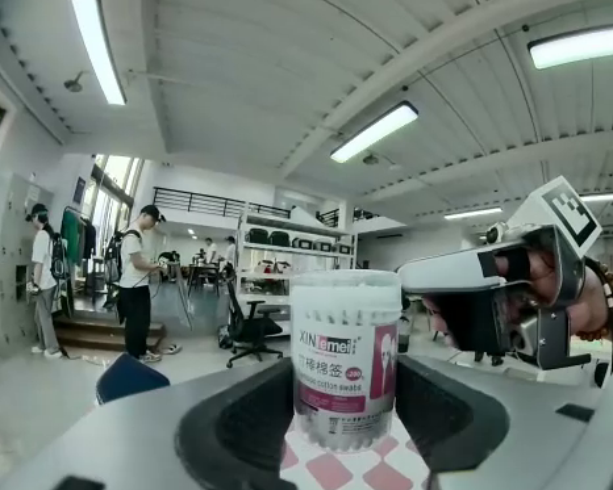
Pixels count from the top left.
The spot at pixel (453, 101) has a depth from the camera of 1.44 m.
From the lens, the spot at pixel (396, 142) is about 2.38 m away.
The spot at pixel (400, 156) sits 2.68 m from the camera.
Of the spot at pixel (421, 91) and the spot at pixel (438, 154), the one in front from the camera's view is the spot at pixel (421, 91).
Between the spot at pixel (438, 154) and the spot at pixel (421, 91), the distance is 1.22 m.
In this image, the depth of the spot at pixel (490, 162) is roughly 1.99 m.
As the crow flies, the spot at pixel (233, 364) to the spot at pixel (490, 162) is 4.30 m.
Along the camera's viewing axis, the spot at pixel (233, 364) is 2.06 m out.
